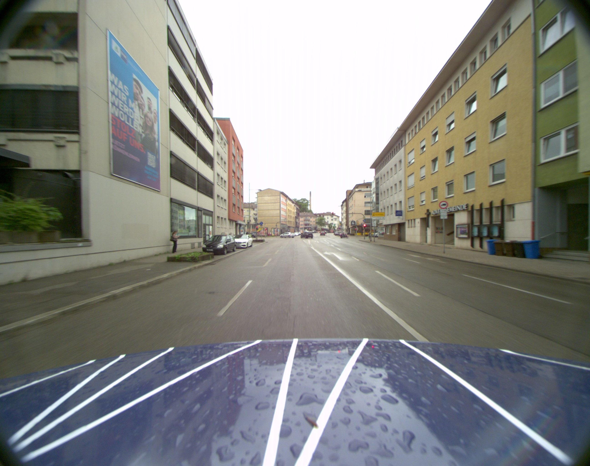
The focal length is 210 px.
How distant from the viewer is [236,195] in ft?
117

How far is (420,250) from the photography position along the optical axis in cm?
1821

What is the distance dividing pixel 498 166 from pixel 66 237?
81.8 feet

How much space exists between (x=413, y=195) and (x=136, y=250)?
28302mm

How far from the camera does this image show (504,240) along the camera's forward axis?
1292cm

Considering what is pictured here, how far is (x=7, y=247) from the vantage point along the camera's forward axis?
6.13 m

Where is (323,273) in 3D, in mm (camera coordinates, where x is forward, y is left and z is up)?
(8337, -1107, -1525)

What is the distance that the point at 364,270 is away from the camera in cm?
868

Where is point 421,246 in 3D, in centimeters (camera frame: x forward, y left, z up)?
(2167, -1310, -118)

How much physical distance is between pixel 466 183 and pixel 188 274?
20478 mm

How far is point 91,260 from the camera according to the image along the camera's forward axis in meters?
8.79

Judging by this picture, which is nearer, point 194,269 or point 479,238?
point 194,269

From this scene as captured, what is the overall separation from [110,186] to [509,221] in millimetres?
22184

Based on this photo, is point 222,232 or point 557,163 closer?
point 557,163

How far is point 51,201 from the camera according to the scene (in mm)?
7869

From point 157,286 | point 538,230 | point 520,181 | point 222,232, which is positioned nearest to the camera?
point 157,286

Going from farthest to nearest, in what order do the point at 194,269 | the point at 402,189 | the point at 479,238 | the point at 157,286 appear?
the point at 402,189, the point at 479,238, the point at 194,269, the point at 157,286

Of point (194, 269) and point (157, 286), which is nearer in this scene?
point (157, 286)

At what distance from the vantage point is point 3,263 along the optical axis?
599 cm

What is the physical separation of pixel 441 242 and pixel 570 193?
11413mm

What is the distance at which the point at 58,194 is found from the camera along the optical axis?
8.08 metres

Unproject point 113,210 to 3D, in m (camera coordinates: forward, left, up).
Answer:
(9.97, 8.79, 1.17)

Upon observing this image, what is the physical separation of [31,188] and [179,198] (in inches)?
368
